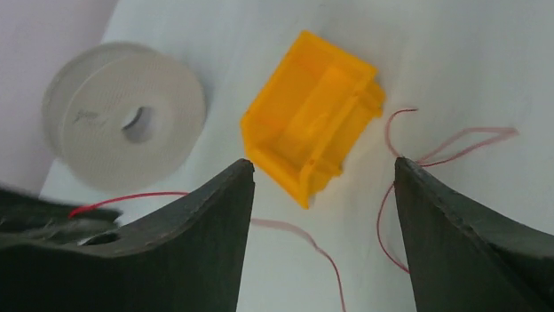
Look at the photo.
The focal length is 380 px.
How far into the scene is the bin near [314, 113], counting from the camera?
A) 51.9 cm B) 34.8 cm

A)

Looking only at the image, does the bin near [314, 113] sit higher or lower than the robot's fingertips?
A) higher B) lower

A)

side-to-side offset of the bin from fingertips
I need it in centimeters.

Left: 1.5 cm

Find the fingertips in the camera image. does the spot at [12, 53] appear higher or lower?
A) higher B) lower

A)

